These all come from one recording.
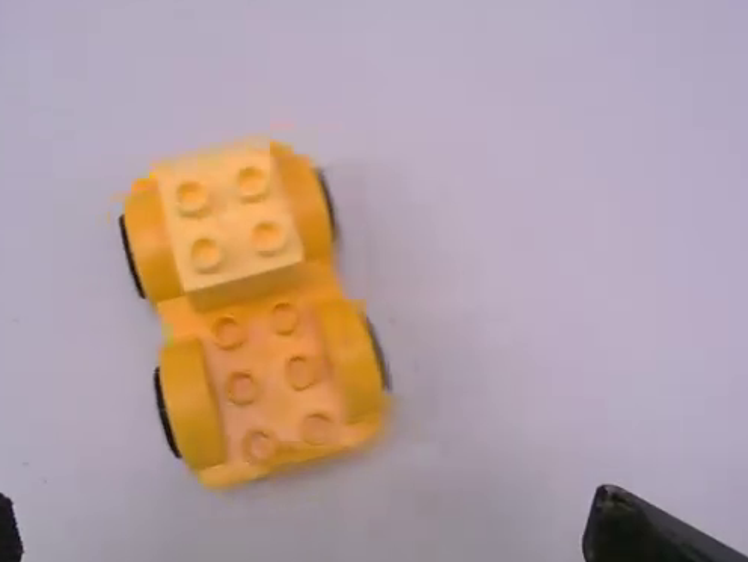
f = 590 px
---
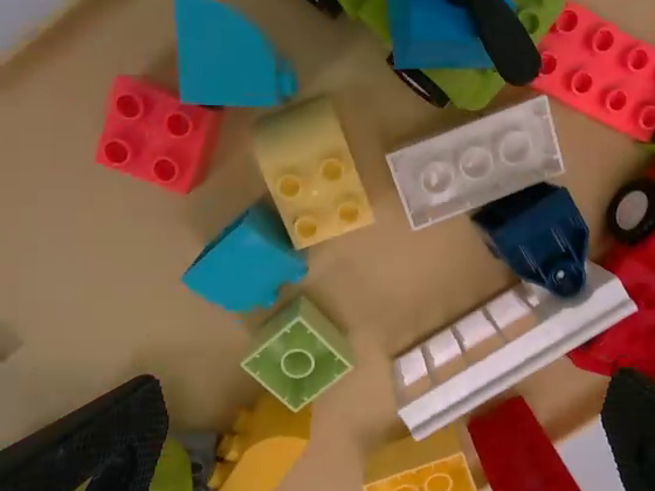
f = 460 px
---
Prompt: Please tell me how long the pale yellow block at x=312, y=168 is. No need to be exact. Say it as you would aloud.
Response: Five centimetres.

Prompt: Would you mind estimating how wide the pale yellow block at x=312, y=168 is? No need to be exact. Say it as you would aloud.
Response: Three centimetres.

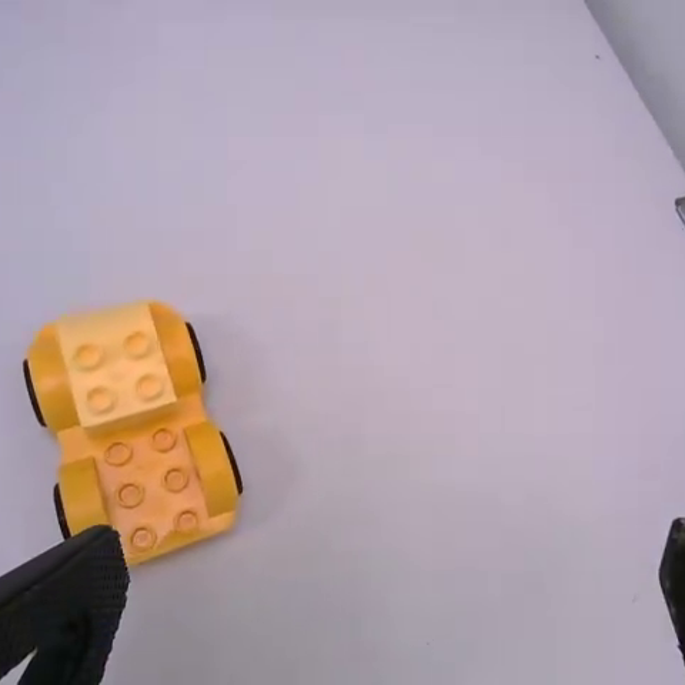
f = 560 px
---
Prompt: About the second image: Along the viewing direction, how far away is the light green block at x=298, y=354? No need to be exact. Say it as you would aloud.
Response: Nineteen centimetres.

